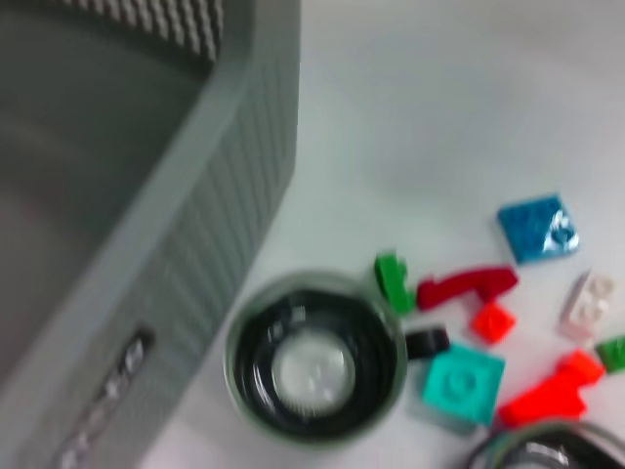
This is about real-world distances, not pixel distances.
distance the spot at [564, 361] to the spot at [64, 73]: 305 mm
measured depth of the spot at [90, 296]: 139 mm
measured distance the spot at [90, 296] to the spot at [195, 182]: 38 mm
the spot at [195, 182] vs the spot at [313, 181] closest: the spot at [195, 182]
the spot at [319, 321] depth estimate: 284 mm
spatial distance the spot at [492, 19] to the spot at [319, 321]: 214 mm
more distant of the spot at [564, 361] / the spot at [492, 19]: the spot at [492, 19]
